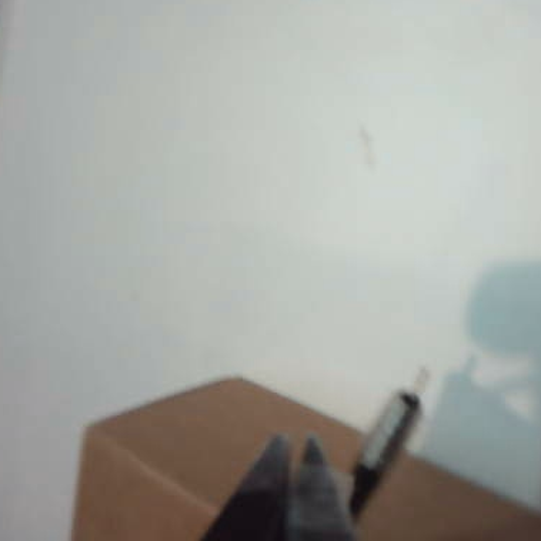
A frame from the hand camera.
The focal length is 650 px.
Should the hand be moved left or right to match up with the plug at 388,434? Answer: Right.
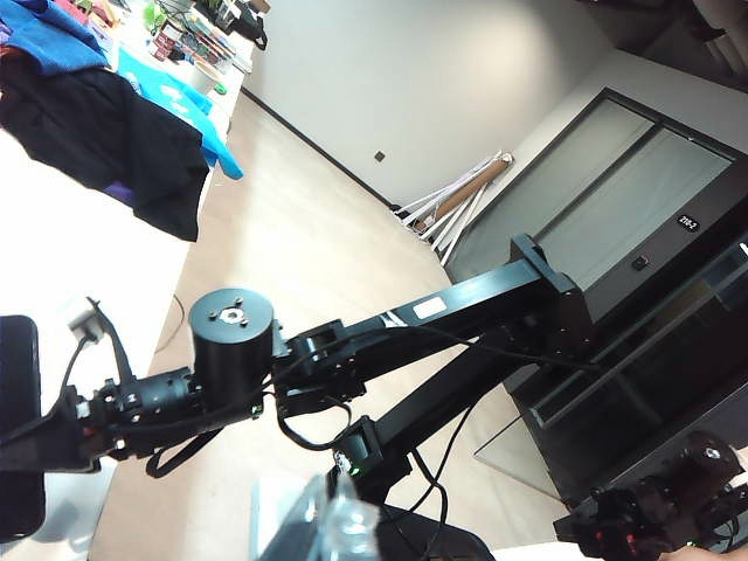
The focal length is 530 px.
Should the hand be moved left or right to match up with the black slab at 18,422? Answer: Left.
